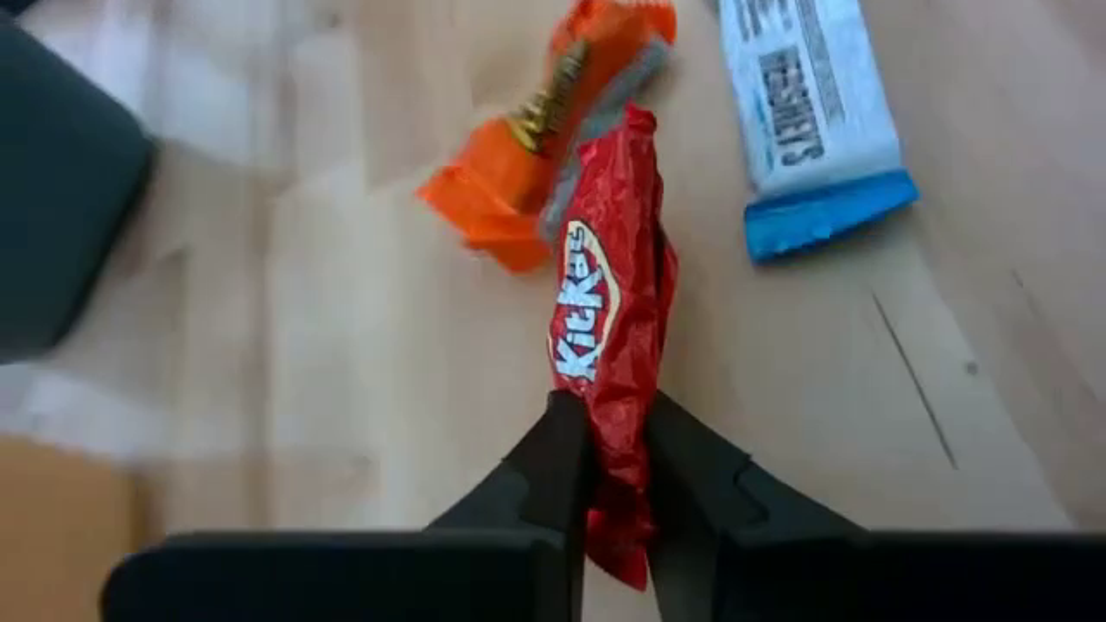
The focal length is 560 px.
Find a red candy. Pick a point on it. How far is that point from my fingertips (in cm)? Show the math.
Where the fingertips would meet: at (610, 414), depth ≈ 11.0 cm
Red candy: at (616, 265), depth ≈ 9.9 cm
Ahead = object depth - fingertip depth = 9.9 - 11.0 = -1.1 cm
Right of the fingertips ≈ 0.0 cm
Down from the fingertips ≈ -2.8 cm
Straight-line distance = sqrt(ahead^2 + right^2 + down^2) = sqrt((-1.1)^2 + 0.0^2 + (-2.8)^2) = 3.0 cm
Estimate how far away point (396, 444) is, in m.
0.146
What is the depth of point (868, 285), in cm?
11.3
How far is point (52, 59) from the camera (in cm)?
21.5
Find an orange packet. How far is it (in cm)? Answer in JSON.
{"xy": [489, 189], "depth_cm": 13.5}
